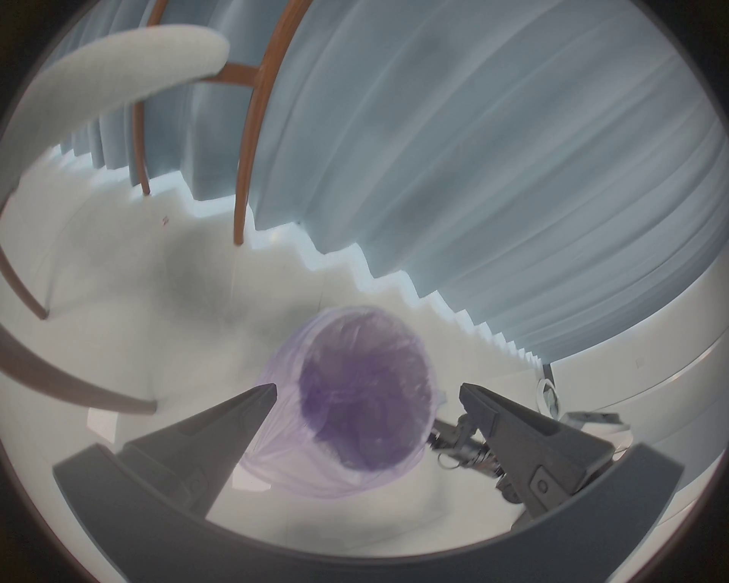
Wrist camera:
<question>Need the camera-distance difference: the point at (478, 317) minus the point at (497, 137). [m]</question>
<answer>0.546</answer>
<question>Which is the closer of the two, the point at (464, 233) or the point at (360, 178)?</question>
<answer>point at (360, 178)</answer>
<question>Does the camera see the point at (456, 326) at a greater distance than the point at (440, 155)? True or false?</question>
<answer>true</answer>
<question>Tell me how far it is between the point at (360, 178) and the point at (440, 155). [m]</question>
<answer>0.190</answer>
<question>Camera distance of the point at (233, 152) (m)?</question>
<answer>0.369</answer>
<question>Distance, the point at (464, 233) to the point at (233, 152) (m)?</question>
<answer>0.676</answer>
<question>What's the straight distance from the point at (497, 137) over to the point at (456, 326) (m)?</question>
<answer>0.774</answer>
